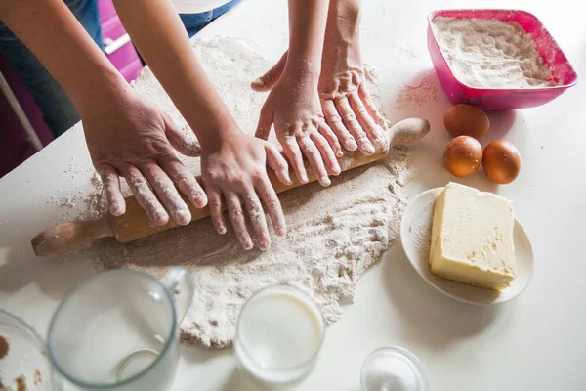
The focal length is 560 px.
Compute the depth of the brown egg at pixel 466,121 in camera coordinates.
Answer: around 26.5 in
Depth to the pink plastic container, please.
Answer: around 26.5 in
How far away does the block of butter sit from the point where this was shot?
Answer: around 21.4 in
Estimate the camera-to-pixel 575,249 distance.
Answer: around 24.1 in
